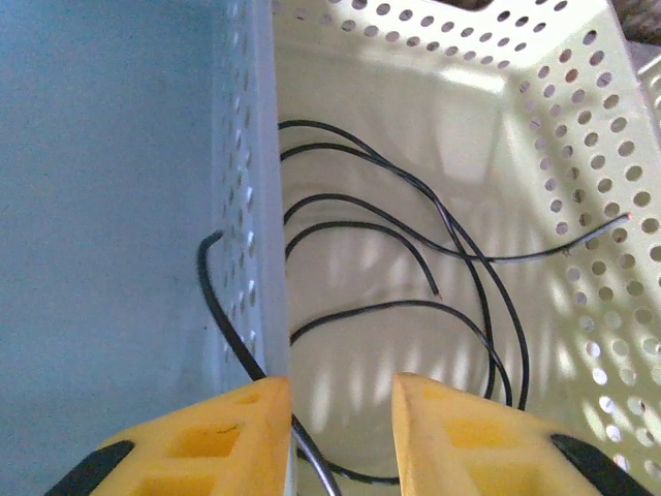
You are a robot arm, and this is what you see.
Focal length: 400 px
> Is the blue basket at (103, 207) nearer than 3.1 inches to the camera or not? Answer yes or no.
No.
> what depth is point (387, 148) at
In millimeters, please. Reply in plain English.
The estimated depth of point (387, 148) from the camera is 240 millimeters.
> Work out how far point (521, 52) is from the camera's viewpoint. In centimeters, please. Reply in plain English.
The z-distance from the camera to point (521, 52) is 26.8 centimeters.
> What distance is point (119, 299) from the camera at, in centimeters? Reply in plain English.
In camera coordinates, point (119, 299) has a depth of 16.4 centimeters.
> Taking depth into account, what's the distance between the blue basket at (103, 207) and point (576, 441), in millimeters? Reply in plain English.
As the crow flies, the blue basket at (103, 207) to point (576, 441) is 182 millimeters.
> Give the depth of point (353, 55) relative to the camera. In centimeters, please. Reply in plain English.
Measured from the camera, point (353, 55) is 24.6 centimeters away.
